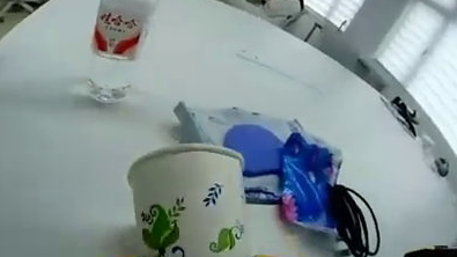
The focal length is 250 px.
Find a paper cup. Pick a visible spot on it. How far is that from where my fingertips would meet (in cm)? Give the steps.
Where the fingertips would meet: pixel (192, 245), depth ≈ 12.4 cm
Paper cup: pixel (186, 186), depth ≈ 10.7 cm
Forward = object depth − fingertip depth = 10.7 − 12.4 = -1.7 cm
Right of the fingertips ≈ -0.2 cm
Down from the fingertips ≈ -3.5 cm
Distance = √(forward² + right² + down²) = √((-1.7)² + (-0.2)² + (-3.5)²) = 3.9 cm
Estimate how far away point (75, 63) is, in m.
0.291
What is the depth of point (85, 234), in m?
0.165
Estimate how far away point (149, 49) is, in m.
0.388
